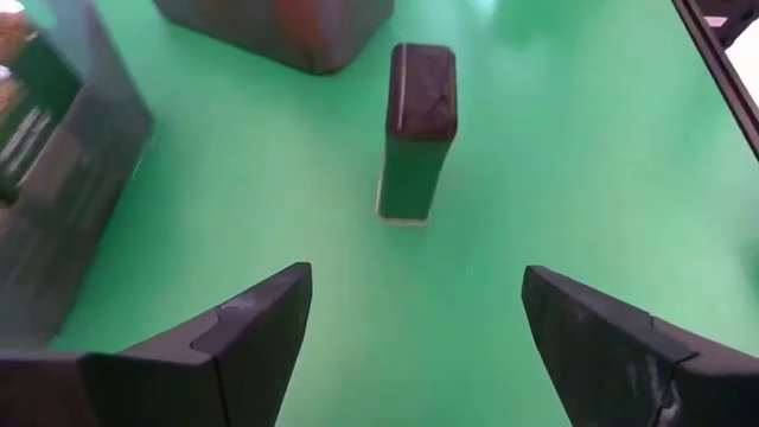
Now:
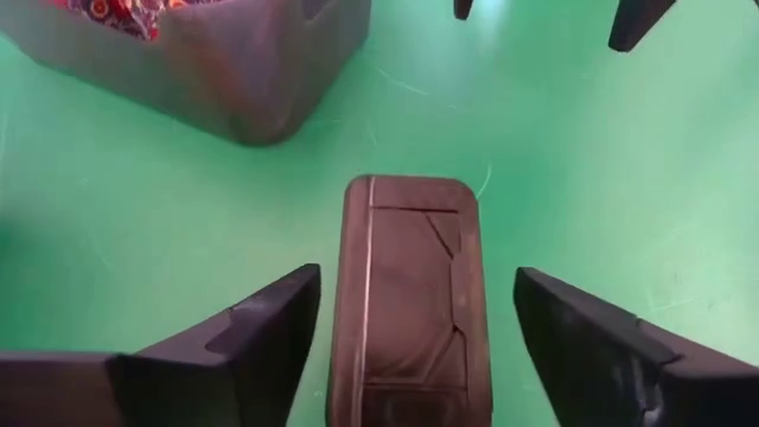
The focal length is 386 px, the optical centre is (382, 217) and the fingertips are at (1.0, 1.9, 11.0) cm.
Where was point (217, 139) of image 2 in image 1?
[292, 71]
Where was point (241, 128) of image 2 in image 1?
[311, 57]
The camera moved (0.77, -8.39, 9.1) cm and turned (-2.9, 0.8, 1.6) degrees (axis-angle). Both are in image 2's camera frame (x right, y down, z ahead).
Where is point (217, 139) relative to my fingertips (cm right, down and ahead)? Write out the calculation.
In image 1: (292, 71)
Lens distortion: small
Without the rotation = (292, 71) rotated by (2.9, -0.8, -1.6) degrees = (280, 50)
Disparity in y = 50 − 139 = -89 px
Pixels from centre = 50 − 217 = -167 px
Depth = (focal length × move down − pixels from centre × move ahead) ÷ disparity = (386 × (-8.39) − (-167) × 9.1) ÷ (-89) = (-3238.54 − (-1519.7)) ÷ (-89) = -1718.84 ÷ (-89) = 19.3 cm
Right of the camera = (x − centre x) × depth ÷ focal length = (217 − 382) × 19.3 ÷ 386 = -8.2 cm
Down from the camera = (y − centre y) × depth ÷ focal length = (139 − 217) × 19.3 ÷ 386 = -3.9 cm
From the fingertips = (right, down, depth) − fingertips = (-8.2, -3.9, 19.3) − (1.0, 1.9, 11.0) = (-9.2, -5.8, 8.3) cm
Would closing now pinch that exact spot? no
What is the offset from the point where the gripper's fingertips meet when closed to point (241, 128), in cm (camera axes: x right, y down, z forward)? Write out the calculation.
In image 1: (311, 57)
Lens distortion: small
Without the rotation = (311, 57) rotated by (2.9, -0.8, -1.6) degrees = (299, 35)
Disparity in y = 35 − 128 = -93 px
Pixels from centre = 35 − 217 = -182 px
Depth = (focal length × move down − pixels from centre × move ahead) ÷ disparity = (386 × (-8.39) − (-182) × 9.1) ÷ (-93) = (-3238.54 − (-1656.2)) ÷ (-93) = -1582.34 ÷ (-93) = 17.0 cm
Right of the camera = (x − centre x) × depth ÷ focal length = (241 − 382) × 17.0 ÷ 386 = -6.2 cm
Down from the camera = (y − centre y) × depth ÷ focal length = (128 − 217) × 17.0 ÷ 386 = -3.9 cm
From the fingertips = (right, down, depth) − fingertips = (-6.2, -3.9, 17.0) − (1.0, 1.9, 11.0) = (-7.2, -5.8, 6.0) cm
Would closing now pinch that exact spot? no
